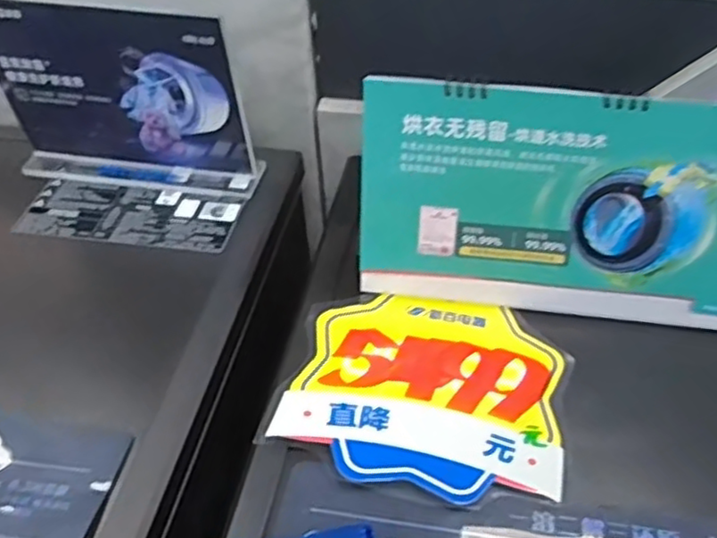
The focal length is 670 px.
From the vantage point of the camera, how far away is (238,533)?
41.9cm

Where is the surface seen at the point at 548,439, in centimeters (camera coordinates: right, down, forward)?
(13.6, 12.2, 46.3)

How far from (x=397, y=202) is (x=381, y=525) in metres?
0.236

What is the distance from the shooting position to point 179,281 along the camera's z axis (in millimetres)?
792

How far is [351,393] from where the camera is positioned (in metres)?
0.493

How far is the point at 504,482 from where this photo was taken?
17.27 inches

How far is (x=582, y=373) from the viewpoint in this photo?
1.676 feet

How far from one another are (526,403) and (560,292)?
10.0 cm

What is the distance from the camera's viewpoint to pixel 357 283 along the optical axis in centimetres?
56.9

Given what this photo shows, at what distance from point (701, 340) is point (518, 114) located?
9.72 inches

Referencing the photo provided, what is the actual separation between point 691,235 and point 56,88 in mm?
574

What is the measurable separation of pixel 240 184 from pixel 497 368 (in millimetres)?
321

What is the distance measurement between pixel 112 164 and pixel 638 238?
513mm

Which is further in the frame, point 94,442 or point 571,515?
point 94,442

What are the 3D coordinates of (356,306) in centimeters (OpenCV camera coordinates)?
(0.0, 3.2, 55.9)

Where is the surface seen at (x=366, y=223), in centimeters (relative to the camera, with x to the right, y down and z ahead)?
(0.8, -3.5, 52.6)

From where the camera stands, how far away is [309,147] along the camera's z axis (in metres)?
0.801

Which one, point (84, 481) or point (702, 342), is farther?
point (702, 342)

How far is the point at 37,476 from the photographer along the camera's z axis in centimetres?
46.2

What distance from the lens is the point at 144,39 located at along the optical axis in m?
0.592

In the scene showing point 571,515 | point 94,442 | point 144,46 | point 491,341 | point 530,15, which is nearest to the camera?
point 571,515

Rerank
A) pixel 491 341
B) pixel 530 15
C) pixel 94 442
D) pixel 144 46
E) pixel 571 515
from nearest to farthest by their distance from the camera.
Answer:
pixel 571 515
pixel 94 442
pixel 491 341
pixel 144 46
pixel 530 15

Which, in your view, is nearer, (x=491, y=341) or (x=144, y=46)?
(x=491, y=341)
